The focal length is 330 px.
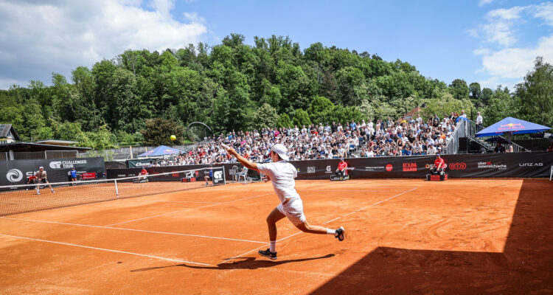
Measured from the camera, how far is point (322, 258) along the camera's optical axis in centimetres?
623

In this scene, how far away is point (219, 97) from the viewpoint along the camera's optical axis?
250 ft

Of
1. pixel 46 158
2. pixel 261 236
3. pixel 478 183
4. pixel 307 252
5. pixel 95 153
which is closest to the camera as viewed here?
pixel 307 252

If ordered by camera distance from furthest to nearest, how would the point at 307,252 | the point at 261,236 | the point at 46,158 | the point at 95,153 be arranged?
1. the point at 95,153
2. the point at 46,158
3. the point at 261,236
4. the point at 307,252

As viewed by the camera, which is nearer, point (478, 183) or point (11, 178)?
point (478, 183)

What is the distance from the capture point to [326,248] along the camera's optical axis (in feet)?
22.4

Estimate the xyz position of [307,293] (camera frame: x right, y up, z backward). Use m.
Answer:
(0.45, -2.12, -4.70)

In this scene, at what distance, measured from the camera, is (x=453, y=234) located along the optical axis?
23.9 ft

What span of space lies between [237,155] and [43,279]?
14.4ft

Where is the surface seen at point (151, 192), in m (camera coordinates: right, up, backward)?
(-8.58, -3.11, -22.34)

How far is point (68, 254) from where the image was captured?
7.77m

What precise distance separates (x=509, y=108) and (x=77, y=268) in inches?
3057

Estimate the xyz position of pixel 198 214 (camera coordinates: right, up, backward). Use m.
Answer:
(-2.98, -2.56, -12.46)

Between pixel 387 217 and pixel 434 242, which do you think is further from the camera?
pixel 387 217

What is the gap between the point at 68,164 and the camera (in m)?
32.8

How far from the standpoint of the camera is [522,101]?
56.1 meters

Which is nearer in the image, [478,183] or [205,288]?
[205,288]

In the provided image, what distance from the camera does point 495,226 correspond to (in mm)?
7695

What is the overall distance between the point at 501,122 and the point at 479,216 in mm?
14634

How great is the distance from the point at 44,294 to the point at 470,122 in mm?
28501

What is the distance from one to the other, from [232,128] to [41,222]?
6029 cm

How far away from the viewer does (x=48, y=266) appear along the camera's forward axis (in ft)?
22.8

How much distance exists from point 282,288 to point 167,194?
57.3 feet
